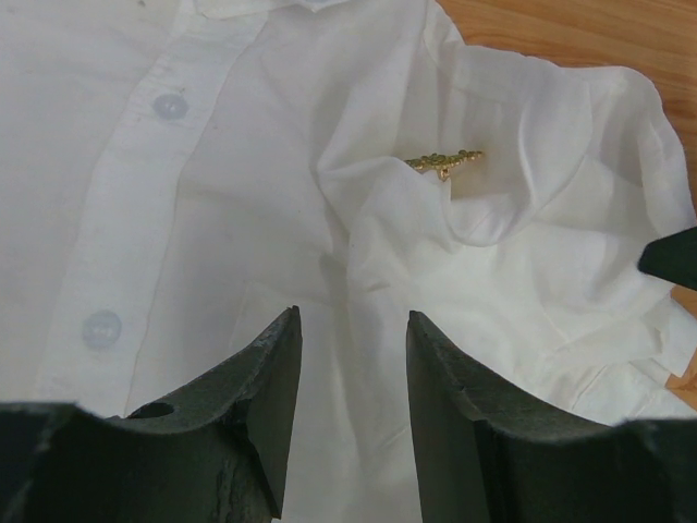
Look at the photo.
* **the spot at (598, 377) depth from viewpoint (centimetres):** 23
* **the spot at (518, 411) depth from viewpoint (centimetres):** 8
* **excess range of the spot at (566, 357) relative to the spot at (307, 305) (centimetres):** 3
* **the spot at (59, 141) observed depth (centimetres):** 18
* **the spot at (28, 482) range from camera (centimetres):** 3
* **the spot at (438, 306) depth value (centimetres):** 20
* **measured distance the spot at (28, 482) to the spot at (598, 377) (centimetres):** 25
